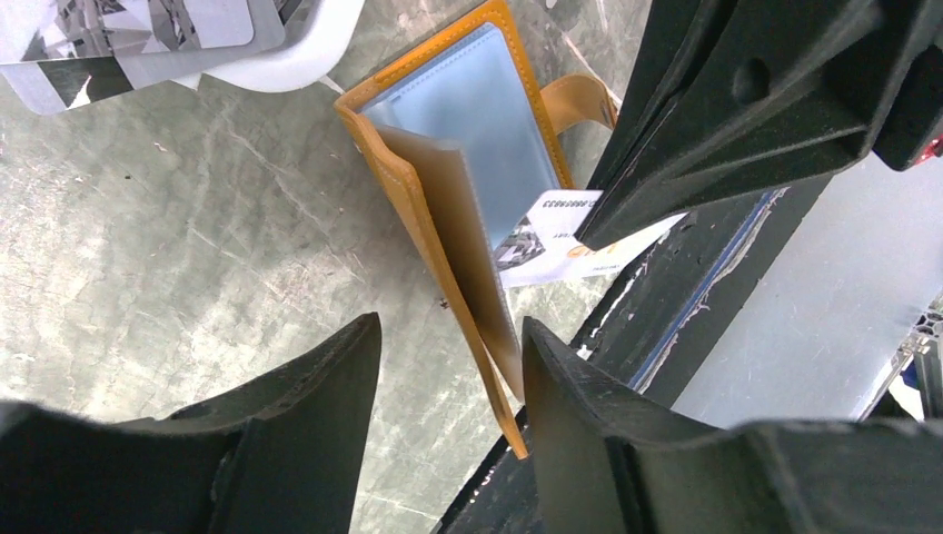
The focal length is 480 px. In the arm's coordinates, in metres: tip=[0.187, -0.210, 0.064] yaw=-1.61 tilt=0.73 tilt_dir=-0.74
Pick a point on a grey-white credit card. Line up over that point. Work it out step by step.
Grey-white credit card: pixel (57, 86)
Spot straight below the gripper: (385, 270)
Gap right in the image ≈ -0.083 m
Gap up in the image ≈ 0.069 m
Image right, in the arm's axes = (cos(yaw), sin(yaw)) = (cos(-1.61), sin(-1.61)) = (-0.039, -0.999)
Image up, in the arm's axes = (-sin(yaw), cos(yaw)) = (0.999, -0.039)
Move = gap right × image right + gap up × image up = -0.083 × (-0.039, -0.999) + 0.069 × (0.999, -0.039) = (0.072, 0.080) m
Goal = tip + move = (0.187, -0.210) + (0.072, 0.080) = (0.259, -0.130) m
Distance to move = √(0.072² + 0.080²) = 0.108 m
Already lined up (within 0.02 m)? 0.108 ≥ 0.02, so no
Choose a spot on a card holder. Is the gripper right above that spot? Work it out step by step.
Card holder: pixel (453, 121)
Spot straight below the gripper: (385, 270)
Gap right in the image ≈ 0.026 m
Gap up in the image ≈ 0.058 m
Image right, in the arm's axes = (cos(yaw), sin(yaw)) = (cos(-1.61), sin(-1.61)) = (-0.039, -0.999)
Image up, in the arm's axes = (-sin(yaw), cos(yaw)) = (0.999, -0.039)
Move = gap right × image right + gap up × image up = 0.026 × (-0.039, -0.999) + 0.058 × (0.999, -0.039) = (0.057, -0.028) m
Goal = tip + move = (0.187, -0.210) + (0.057, -0.028) = (0.244, -0.238) m
Distance to move = √(0.057² + (-0.028)²) = 0.064 m
Lined up (within 0.02 m)? 0.064 ≥ 0.02, so no
